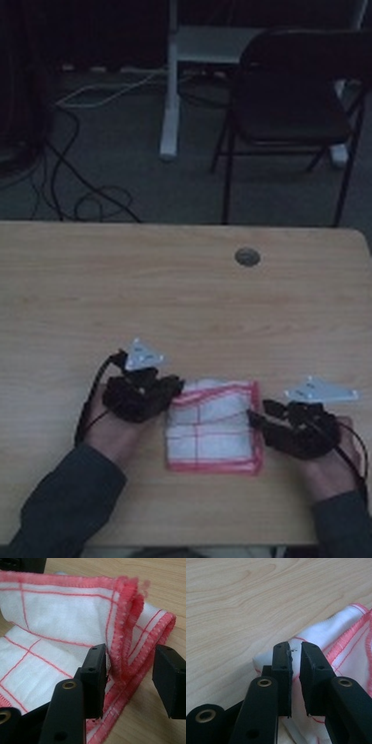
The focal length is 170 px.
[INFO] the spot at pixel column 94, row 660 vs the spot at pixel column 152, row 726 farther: The spot at pixel column 152, row 726
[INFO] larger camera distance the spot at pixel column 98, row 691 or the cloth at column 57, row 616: The cloth at column 57, row 616
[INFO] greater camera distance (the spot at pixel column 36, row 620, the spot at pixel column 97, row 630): The spot at pixel column 36, row 620
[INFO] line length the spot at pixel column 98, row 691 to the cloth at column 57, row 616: 6.7 cm
